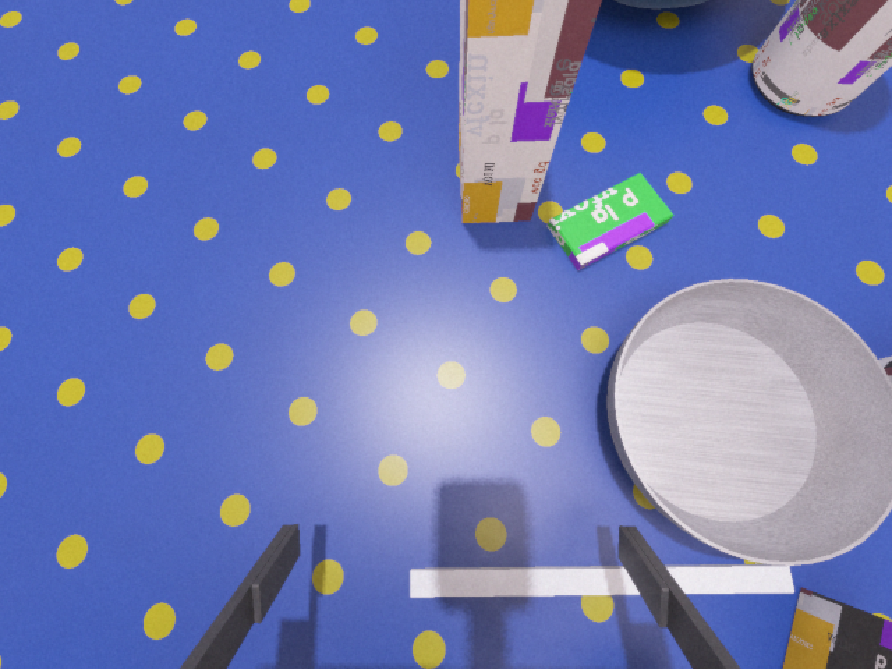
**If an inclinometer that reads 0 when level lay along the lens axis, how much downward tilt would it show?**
Approximately 74°

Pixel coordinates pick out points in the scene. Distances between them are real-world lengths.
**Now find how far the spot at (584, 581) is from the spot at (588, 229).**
Approximately 5.9 inches

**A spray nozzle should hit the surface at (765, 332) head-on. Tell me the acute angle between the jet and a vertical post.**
Approximately 58°

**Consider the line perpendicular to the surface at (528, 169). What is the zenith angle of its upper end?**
Approximately 90°

